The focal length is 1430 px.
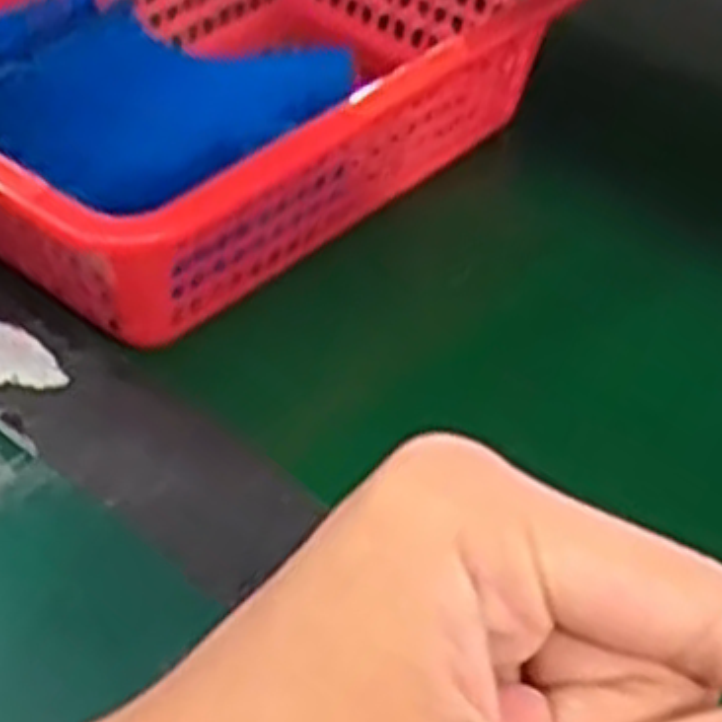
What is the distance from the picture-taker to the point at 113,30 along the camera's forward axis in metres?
0.492

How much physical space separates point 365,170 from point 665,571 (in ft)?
0.896

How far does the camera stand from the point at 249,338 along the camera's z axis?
0.446m

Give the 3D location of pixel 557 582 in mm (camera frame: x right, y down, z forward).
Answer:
(30, 34, 218)

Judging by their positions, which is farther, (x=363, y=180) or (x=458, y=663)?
(x=363, y=180)

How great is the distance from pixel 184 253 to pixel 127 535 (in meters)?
0.087

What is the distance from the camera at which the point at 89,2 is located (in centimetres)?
50.1

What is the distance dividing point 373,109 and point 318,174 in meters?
0.026

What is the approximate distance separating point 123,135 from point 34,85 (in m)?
0.043

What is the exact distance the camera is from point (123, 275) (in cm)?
42.3

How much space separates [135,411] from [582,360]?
0.136 metres

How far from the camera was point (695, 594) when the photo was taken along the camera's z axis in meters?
0.217

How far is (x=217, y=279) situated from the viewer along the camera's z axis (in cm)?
44.4

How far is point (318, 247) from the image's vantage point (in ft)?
1.554

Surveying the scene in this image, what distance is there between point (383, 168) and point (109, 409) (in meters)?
0.126

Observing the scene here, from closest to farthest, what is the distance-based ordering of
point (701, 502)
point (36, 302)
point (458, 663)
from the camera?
point (458, 663), point (701, 502), point (36, 302)

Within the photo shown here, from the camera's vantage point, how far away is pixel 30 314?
1.479 ft

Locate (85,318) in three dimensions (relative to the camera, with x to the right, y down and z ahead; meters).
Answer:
(-0.086, -0.013, 0.443)

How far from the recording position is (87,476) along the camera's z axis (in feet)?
1.302

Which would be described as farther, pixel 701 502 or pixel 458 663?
pixel 701 502

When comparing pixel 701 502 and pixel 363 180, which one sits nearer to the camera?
pixel 701 502

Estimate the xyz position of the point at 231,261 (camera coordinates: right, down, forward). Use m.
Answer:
(-0.040, -0.030, 0.442)

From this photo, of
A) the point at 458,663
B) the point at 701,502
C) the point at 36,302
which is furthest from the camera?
the point at 36,302
